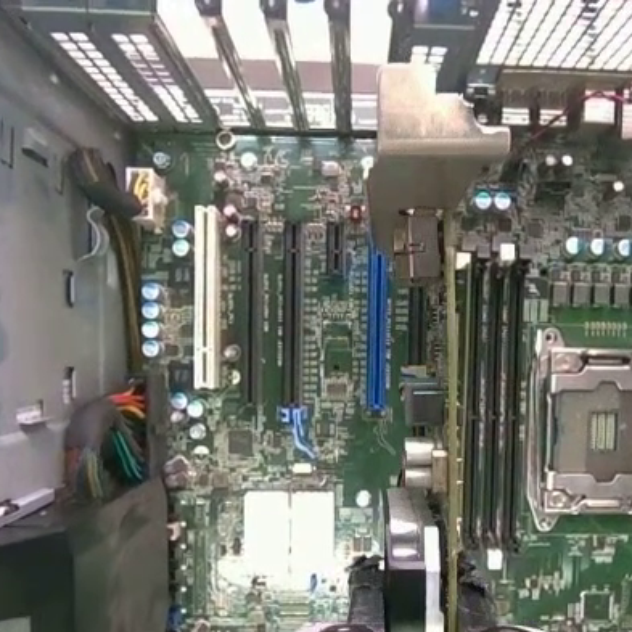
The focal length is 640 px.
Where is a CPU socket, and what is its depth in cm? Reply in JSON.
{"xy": [602, 402], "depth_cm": 32.0}
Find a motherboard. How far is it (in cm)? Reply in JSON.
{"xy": [616, 258], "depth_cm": 31.7}
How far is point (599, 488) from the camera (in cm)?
32.0
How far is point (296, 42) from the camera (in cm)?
21.9
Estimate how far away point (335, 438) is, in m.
0.318
